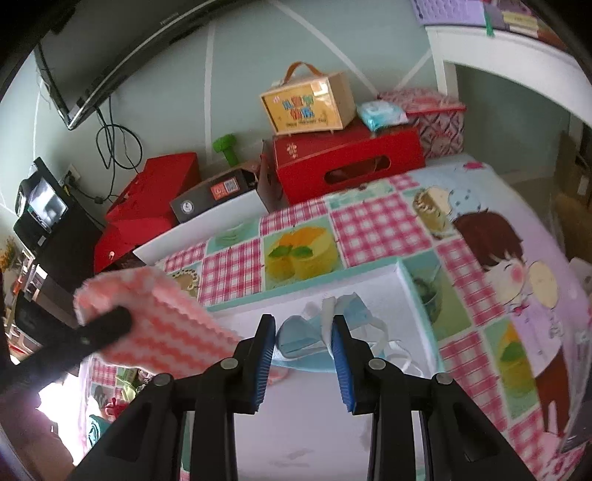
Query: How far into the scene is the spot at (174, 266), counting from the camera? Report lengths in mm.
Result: About 427 mm.
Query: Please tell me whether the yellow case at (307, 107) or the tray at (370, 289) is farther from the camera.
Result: The yellow case.
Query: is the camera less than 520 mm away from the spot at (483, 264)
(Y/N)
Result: Y.
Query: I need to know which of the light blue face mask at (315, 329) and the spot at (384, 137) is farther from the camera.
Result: The spot at (384, 137).
